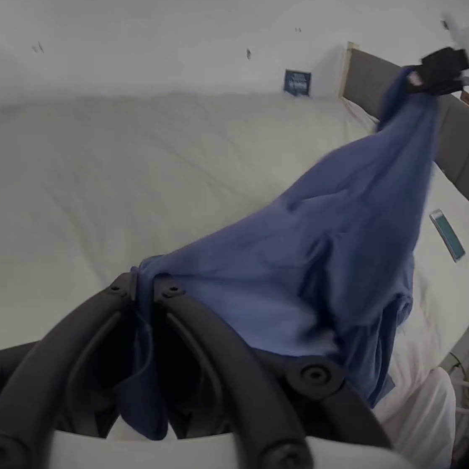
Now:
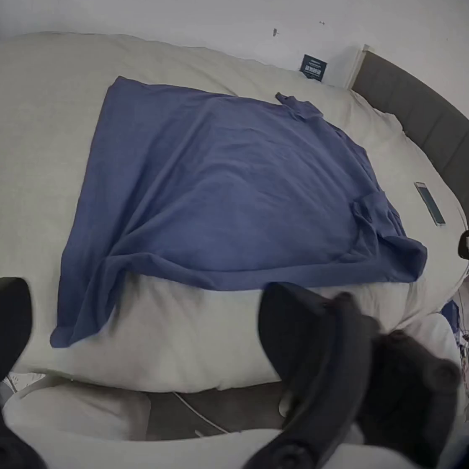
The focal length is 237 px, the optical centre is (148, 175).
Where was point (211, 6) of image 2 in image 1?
[172, 42]
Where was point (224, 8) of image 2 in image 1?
[187, 41]
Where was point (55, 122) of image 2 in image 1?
[2, 276]
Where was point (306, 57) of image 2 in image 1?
[288, 73]
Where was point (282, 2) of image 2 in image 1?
[250, 18]
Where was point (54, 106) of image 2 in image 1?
[0, 247]
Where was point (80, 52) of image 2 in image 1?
[34, 140]
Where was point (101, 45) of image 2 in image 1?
[57, 120]
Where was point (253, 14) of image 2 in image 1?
[221, 40]
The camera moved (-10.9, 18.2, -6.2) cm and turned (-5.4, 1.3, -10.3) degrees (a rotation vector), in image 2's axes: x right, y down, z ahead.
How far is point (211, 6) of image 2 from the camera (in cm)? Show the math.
Match in image 1: (172, 42)
Lens distortion: too large to triangulate
Depth ≈ 94.4 cm
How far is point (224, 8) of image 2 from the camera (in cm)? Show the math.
Match in image 1: (187, 41)
Lens distortion: too large to triangulate
Depth ≈ 94.4 cm
